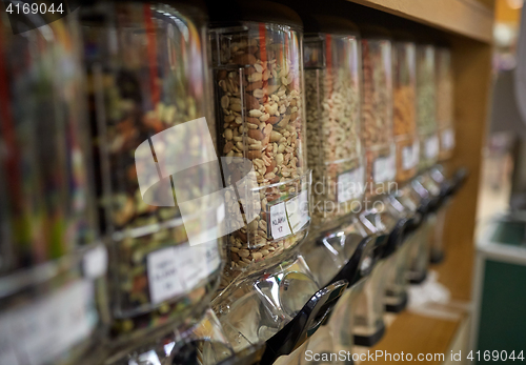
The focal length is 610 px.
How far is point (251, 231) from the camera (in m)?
0.962
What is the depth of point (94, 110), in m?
0.726
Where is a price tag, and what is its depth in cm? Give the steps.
Position in the image: (180, 268)
Opposite edges: (149, 285), (218, 249)
Size in pixels = √((218 - 149)² + (285 - 249)²) = 78 px
Physical size ≈ 9.5 cm
Distance from the camera = focal length · physical size / size in pixels = 610 · 9.5 / 78 = 74.3 cm
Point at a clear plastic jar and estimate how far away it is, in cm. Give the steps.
Position in the image: (332, 117)
Opposite edges: (330, 18), (332, 220)
Size in pixels = √((332 - 330)² + (220 - 18)²) = 202 px
Physical size ≈ 38.8 cm
Distance from the camera = focal length · physical size / size in pixels = 610 · 38.8 / 202 = 117.2 cm
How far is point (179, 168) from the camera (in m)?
0.758
